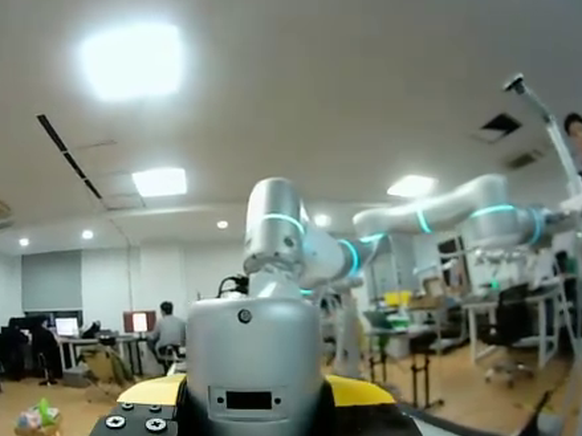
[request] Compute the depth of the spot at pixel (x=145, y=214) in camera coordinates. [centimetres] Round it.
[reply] 358
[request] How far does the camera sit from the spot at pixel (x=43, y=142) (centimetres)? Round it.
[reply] 171
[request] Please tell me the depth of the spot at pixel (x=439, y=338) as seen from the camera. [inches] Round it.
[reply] 136
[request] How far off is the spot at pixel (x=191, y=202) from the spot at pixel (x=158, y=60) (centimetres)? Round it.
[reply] 251
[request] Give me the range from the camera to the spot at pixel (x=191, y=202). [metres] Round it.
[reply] 3.75
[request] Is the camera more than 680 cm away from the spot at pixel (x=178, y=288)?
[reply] No.
